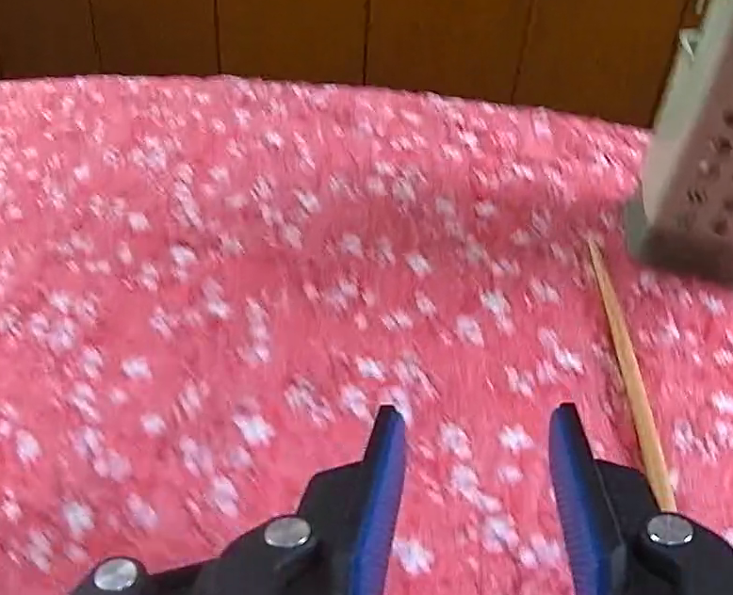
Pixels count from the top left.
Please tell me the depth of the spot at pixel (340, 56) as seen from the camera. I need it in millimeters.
Estimated at 1300 millimeters.
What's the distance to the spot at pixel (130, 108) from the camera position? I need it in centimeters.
It's about 34.9 centimeters away.
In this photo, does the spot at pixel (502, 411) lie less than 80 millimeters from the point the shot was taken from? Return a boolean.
false
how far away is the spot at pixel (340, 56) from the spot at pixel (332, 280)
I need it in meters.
Estimated: 1.197 meters.
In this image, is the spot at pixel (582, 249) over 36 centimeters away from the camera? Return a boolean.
false
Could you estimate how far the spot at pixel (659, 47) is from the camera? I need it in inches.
Roughly 45.6 inches from the viewpoint.
